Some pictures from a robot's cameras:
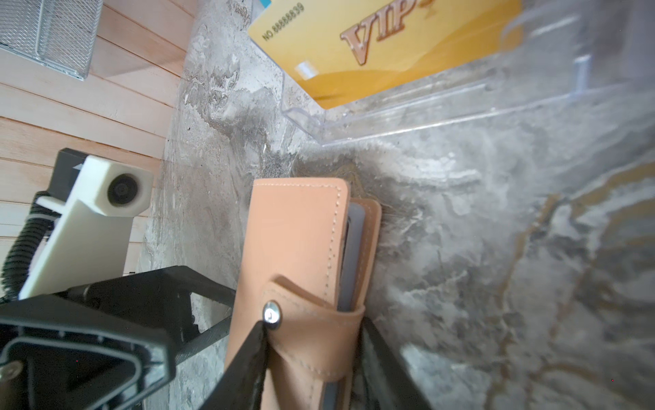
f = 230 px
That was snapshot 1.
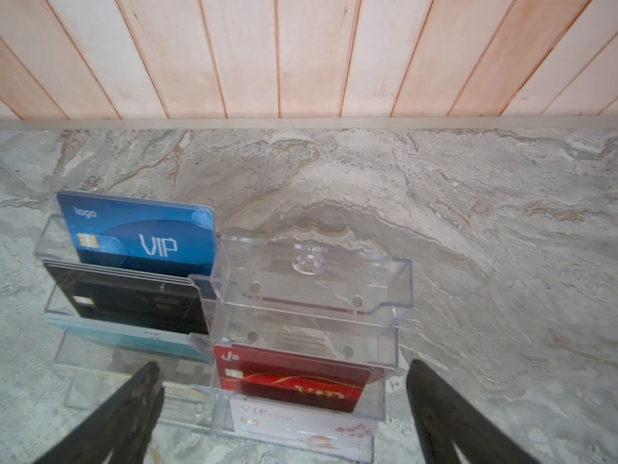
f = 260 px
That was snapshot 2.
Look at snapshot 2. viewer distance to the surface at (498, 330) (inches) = 9
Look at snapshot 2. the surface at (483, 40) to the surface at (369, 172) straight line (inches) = 6
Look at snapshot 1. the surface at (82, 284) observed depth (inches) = 6
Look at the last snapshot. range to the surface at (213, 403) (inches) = 7
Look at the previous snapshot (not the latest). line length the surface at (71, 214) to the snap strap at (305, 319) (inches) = 6
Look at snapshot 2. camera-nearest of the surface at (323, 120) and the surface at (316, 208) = surface at (316, 208)
